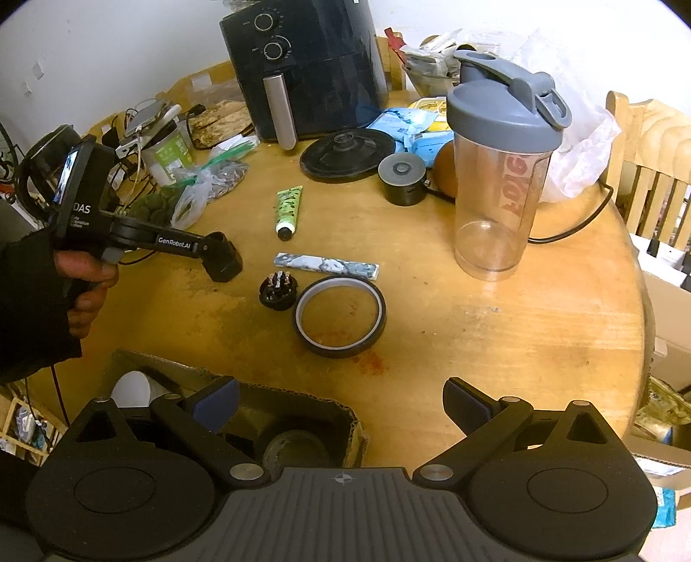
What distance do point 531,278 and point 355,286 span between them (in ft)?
0.578

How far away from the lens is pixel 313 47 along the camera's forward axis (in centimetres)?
37.1

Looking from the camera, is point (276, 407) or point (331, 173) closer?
point (276, 407)

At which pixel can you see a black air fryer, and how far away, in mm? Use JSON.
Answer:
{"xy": [311, 65], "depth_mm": 396}

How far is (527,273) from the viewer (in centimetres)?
28.0

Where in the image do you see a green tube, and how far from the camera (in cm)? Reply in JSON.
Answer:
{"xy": [288, 210], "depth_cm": 38.2}

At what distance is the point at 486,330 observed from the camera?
10.22 inches

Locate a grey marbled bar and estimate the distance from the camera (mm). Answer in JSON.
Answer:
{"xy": [326, 265], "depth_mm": 330}

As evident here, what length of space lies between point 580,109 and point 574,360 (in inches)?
12.17

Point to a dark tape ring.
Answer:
(339, 348)

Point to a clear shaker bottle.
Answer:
(501, 173)

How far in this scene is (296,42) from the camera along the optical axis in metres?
0.366

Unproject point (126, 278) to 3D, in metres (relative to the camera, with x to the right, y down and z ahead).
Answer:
(-0.336, -0.032, 0.419)

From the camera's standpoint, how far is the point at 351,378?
26.5 cm

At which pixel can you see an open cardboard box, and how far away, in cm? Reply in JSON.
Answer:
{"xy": [302, 402], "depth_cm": 20.2}

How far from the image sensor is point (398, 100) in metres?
0.546

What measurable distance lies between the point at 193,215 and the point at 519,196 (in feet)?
1.427

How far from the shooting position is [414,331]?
27.5 cm

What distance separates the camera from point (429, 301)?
0.946 feet

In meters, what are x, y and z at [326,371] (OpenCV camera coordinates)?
(-0.014, 0.062, 0.274)

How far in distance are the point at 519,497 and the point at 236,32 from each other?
58.9 centimetres

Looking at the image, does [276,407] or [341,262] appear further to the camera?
[341,262]

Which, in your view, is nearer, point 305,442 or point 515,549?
point 515,549
